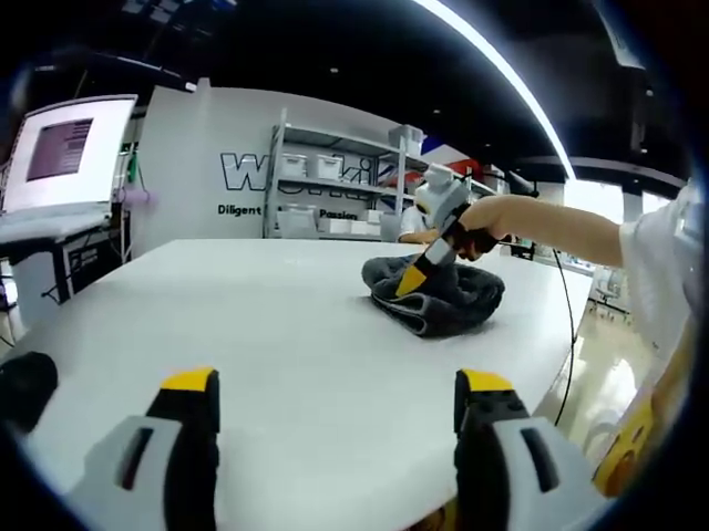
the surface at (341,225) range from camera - 102.1 inches.
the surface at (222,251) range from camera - 29.3 inches.
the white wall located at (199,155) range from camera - 75.5 inches.
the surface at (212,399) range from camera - 3.0 inches.
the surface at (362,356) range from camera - 8.9 inches.
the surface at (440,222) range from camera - 12.9 inches.
